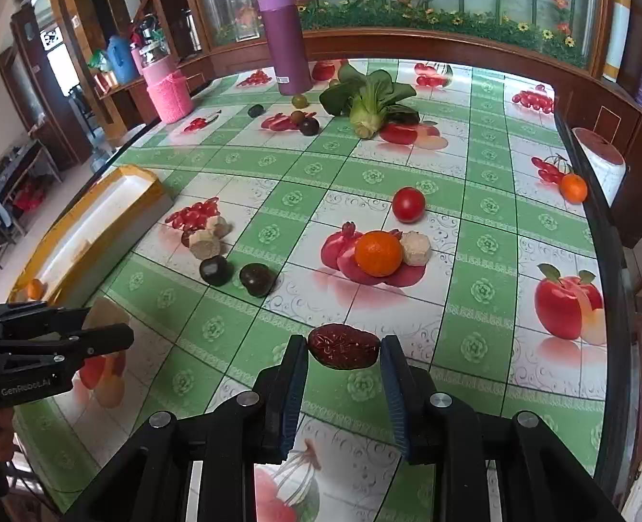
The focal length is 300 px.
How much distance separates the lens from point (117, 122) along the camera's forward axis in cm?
169.5

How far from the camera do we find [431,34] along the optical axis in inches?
32.20

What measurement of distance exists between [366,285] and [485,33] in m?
1.20

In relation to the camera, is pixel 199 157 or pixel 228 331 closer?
pixel 228 331

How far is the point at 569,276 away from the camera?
0.631ft

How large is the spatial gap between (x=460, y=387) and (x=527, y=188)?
0.768 feet

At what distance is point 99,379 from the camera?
206 millimetres

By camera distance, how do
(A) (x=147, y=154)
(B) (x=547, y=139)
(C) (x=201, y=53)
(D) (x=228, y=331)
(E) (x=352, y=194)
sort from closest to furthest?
(D) (x=228, y=331) < (E) (x=352, y=194) < (B) (x=547, y=139) < (A) (x=147, y=154) < (C) (x=201, y=53)

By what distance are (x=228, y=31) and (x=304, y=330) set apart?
157.2cm

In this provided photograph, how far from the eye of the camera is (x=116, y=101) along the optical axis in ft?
5.03

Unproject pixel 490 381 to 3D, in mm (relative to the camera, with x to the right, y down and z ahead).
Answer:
(113, 81, 164)

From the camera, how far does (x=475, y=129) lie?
0.34 metres

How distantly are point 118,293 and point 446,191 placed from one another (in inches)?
14.20

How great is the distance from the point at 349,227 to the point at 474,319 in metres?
0.13

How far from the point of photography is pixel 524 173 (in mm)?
275

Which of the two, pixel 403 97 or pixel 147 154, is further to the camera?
pixel 147 154

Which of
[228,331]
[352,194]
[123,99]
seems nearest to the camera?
[228,331]

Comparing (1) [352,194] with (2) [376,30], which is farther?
(2) [376,30]

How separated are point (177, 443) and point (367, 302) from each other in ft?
0.57

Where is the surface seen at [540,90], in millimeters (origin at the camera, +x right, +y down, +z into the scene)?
(363, -293, 330)

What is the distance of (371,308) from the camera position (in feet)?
0.70

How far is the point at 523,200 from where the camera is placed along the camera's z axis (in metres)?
0.25

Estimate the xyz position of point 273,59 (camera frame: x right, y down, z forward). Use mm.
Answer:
(-90, -357, 432)
